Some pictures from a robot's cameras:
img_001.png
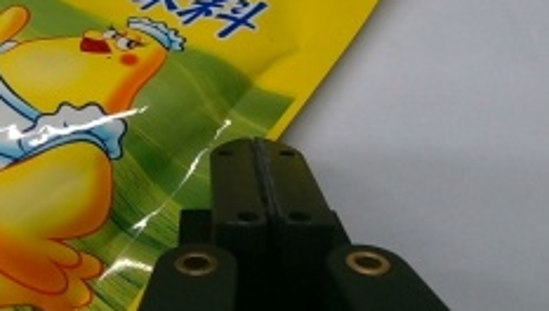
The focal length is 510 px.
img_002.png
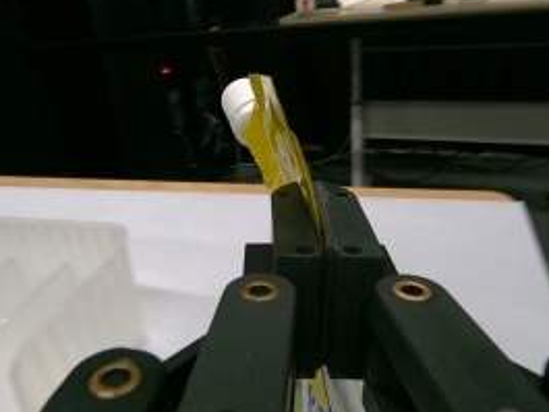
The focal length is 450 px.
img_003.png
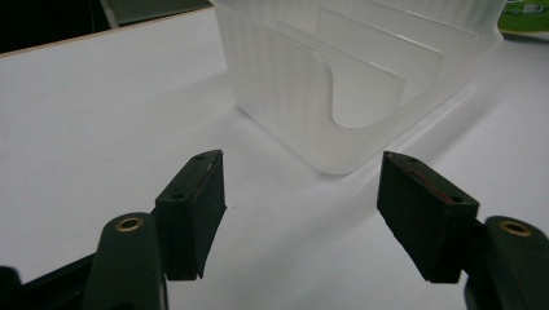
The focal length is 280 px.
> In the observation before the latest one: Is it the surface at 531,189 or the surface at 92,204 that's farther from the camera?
surface at 531,189
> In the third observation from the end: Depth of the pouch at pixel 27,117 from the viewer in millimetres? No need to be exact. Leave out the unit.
129
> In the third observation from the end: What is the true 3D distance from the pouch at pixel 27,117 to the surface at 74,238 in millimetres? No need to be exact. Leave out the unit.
39
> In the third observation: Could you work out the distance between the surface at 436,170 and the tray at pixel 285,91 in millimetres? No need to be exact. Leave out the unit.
130
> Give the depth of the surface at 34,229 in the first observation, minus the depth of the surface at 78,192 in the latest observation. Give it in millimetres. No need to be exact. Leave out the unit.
-65
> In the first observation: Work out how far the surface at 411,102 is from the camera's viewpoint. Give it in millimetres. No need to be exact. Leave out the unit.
162
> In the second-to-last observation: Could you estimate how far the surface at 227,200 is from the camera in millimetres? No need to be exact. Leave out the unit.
528
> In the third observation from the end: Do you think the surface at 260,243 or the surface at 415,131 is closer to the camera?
surface at 260,243
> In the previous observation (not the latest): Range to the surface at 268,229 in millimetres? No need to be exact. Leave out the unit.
463
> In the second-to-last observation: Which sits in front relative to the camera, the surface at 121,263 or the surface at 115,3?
surface at 121,263
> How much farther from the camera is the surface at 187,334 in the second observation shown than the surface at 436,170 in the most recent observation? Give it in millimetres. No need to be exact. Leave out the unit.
132
